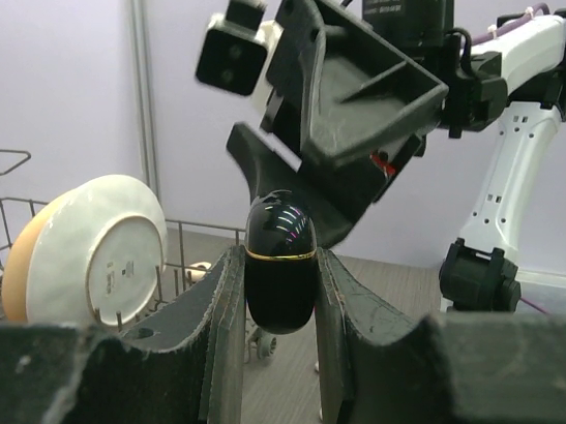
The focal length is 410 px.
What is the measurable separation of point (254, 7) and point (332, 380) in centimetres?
23.5

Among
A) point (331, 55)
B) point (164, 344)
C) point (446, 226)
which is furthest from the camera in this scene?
point (446, 226)

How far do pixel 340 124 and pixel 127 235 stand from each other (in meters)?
0.370

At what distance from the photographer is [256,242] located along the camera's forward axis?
0.414 feet

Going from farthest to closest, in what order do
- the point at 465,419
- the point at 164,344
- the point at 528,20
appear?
1. the point at 528,20
2. the point at 164,344
3. the point at 465,419

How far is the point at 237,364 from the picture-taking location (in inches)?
4.31

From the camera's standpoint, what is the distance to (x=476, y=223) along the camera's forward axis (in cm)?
49.3

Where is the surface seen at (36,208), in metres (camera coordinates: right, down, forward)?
(-0.467, -0.007, 0.772)

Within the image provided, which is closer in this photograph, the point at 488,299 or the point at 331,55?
the point at 331,55

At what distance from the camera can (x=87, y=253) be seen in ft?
1.330

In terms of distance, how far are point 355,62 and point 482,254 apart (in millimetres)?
373

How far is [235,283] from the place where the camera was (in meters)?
0.108

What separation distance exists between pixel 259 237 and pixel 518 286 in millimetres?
466

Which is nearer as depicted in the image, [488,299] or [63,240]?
[63,240]

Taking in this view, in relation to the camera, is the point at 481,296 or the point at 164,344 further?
the point at 481,296

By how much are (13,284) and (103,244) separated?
0.086 metres

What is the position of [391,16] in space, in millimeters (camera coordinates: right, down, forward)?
(71, -127, 259)

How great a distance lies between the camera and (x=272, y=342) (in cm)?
52.7

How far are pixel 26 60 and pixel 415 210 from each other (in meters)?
0.781

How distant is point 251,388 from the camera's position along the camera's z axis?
1.578ft

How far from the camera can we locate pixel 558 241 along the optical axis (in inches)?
29.06

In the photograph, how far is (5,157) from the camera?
71.4cm

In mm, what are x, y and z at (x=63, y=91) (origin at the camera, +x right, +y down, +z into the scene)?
(-431, -237, 797)
